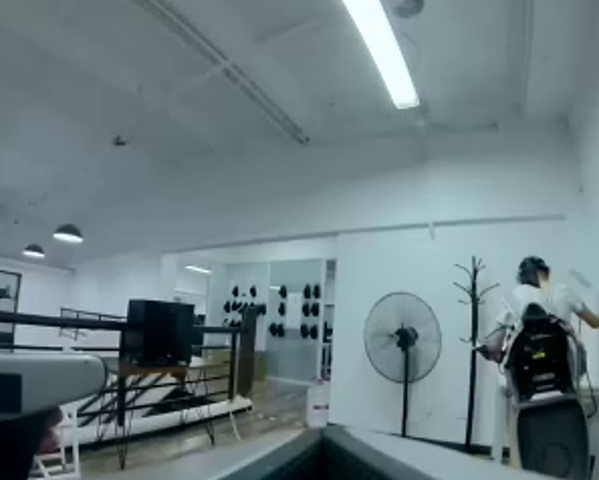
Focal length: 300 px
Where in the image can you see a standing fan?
402,337
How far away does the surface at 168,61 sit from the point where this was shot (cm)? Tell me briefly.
Its depth is about 272 centimeters.
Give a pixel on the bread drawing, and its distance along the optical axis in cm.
I can't spot any bread drawing.
